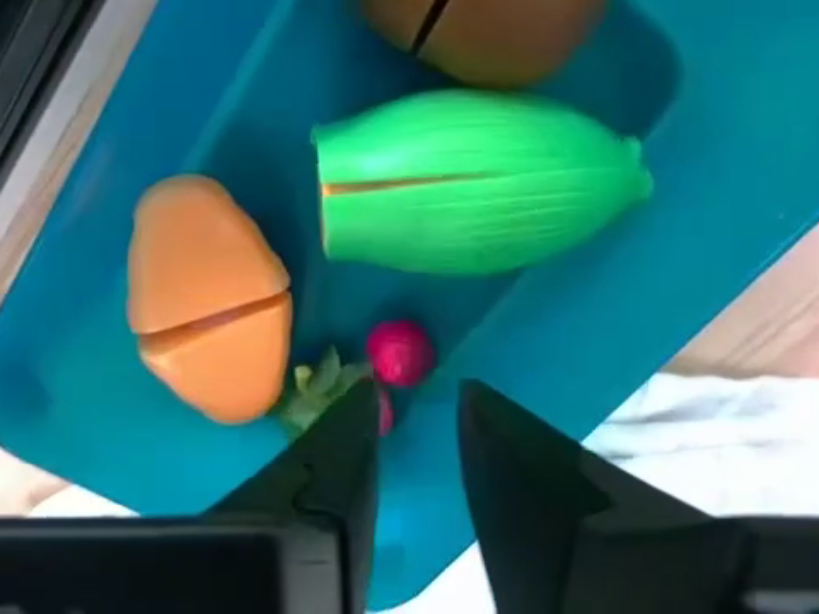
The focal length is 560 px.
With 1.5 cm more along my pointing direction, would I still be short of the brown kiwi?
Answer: yes
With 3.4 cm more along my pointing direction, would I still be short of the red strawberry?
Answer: yes
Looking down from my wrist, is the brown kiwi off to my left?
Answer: no
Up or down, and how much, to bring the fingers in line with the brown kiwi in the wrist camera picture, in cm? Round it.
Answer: 7 cm up
